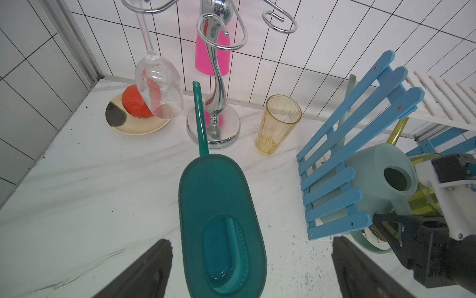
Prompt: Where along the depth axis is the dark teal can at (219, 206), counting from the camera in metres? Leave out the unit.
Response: 0.198

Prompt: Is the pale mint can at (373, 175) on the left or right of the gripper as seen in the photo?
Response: right

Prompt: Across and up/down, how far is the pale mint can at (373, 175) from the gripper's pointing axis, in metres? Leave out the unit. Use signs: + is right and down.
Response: [0.210, 0.068]

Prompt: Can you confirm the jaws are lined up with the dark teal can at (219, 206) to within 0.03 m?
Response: No

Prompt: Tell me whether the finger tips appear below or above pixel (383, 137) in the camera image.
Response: Below

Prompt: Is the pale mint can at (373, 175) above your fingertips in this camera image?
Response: Yes

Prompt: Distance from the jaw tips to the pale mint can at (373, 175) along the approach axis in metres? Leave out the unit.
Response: 0.157

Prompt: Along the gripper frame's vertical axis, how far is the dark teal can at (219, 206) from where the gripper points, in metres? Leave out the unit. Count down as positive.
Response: 0.059

